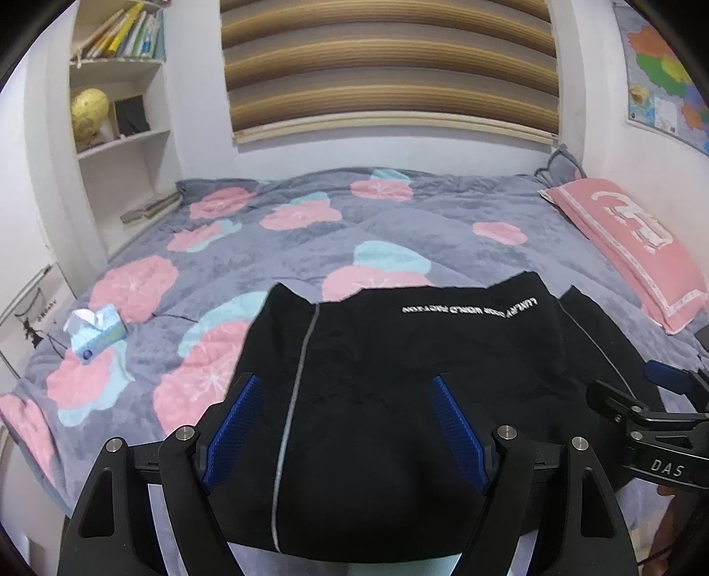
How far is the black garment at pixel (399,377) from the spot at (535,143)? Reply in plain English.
About 121.2 cm apart.

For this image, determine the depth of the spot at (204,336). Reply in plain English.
Close to 39.7 cm.

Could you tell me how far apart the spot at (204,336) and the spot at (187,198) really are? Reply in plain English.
Estimated: 92.2 cm.

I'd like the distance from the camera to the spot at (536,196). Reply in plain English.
80.3 cm or so.

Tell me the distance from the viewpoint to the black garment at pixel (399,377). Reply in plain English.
It's 23.9 cm away.

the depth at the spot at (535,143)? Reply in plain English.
It's roughly 83.3 cm from the lens.

